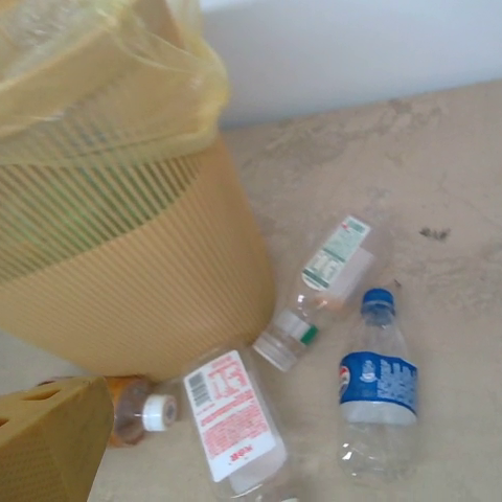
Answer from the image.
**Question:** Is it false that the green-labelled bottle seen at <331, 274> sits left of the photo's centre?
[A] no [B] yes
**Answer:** B

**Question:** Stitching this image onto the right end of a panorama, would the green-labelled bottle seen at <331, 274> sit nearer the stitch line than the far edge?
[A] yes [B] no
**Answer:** B

